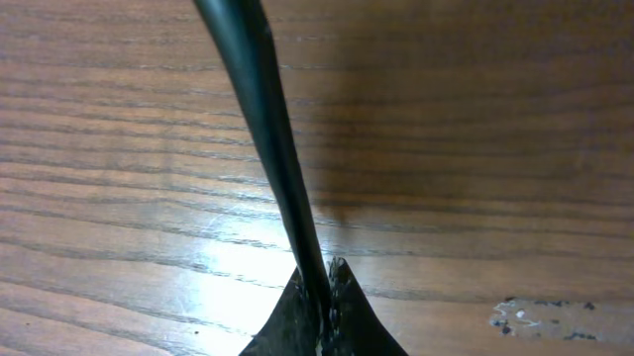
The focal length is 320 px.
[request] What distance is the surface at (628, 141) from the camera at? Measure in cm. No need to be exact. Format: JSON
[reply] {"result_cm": 11}
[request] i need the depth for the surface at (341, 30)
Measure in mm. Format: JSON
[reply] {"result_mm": 108}
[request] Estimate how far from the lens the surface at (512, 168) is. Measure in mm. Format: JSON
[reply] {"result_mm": 112}
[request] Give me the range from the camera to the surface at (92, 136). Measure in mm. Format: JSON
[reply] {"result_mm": 124}
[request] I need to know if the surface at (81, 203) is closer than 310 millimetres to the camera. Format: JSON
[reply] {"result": true}
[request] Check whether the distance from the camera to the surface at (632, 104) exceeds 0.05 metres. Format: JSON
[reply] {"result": true}
